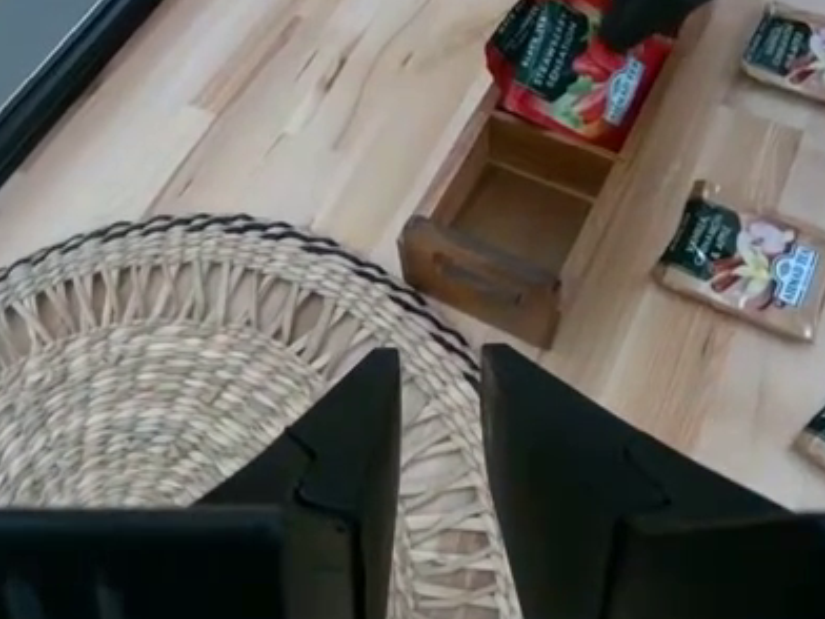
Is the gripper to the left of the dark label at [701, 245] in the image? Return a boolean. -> True
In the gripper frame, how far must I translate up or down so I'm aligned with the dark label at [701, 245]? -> Down by 2.0 inches
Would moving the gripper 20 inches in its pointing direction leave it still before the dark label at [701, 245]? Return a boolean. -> False
